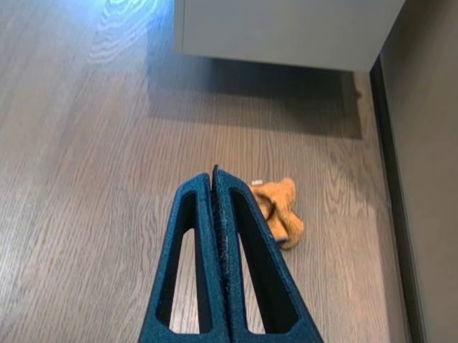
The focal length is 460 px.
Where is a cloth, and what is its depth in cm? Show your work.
Pixel: (280, 210)
Edge pixels: (270, 182), (298, 242)
Span in pixels = √((298 − 270)² + (242 − 182)²) = 66 px
Actual span ≈ 11.4 cm
Distance from the camera = focal length × actual span ÷ span in pixels = 460 × 11.4 ÷ 66 = 79.5 cm
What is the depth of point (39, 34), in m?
1.08
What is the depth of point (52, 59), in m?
1.03
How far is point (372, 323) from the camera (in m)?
0.73
